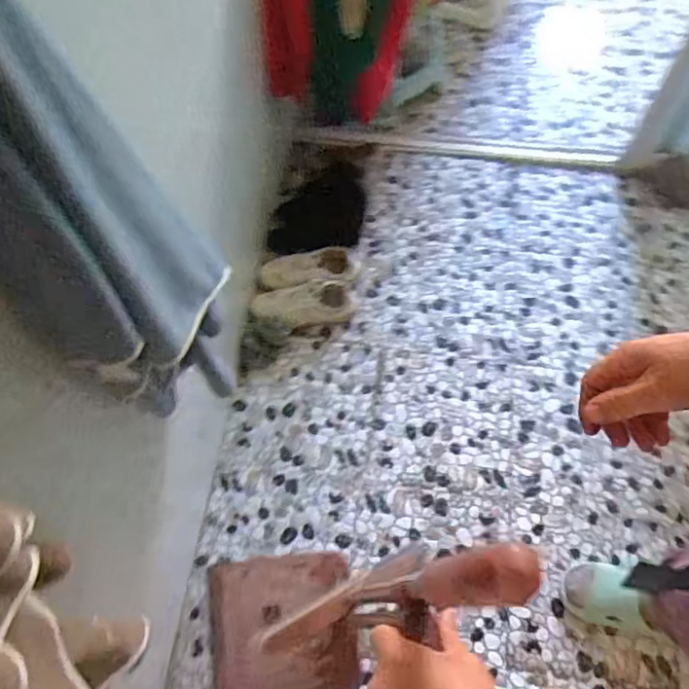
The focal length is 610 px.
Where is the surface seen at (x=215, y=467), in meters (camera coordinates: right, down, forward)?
(-0.262, 0.250, 1.236)

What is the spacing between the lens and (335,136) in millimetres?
1545

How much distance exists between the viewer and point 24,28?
0.430 meters

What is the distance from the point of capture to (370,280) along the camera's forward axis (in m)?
1.416

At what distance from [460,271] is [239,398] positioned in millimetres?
589

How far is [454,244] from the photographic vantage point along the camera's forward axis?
1.460 m

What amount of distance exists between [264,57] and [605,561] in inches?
54.14

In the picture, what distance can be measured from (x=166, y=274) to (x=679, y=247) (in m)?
1.285

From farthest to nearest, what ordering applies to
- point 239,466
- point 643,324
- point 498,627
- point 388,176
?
point 388,176, point 643,324, point 239,466, point 498,627

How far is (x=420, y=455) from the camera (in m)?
1.252

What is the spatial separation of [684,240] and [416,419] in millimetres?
796

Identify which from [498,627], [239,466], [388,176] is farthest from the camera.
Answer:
[388,176]

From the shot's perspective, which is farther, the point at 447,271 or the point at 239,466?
the point at 447,271

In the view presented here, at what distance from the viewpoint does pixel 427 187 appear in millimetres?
1539

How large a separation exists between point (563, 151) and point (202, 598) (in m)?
1.353

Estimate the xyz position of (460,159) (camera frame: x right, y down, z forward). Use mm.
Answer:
(300, -478, 1570)

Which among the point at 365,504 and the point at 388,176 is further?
the point at 388,176

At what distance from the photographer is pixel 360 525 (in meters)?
1.190

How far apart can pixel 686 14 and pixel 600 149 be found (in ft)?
1.862

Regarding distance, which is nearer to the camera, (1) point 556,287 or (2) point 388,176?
(1) point 556,287

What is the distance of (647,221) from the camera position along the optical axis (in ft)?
4.868

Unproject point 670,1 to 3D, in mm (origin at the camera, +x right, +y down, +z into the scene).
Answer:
(948, -996, 1769)

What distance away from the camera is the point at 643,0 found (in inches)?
70.87
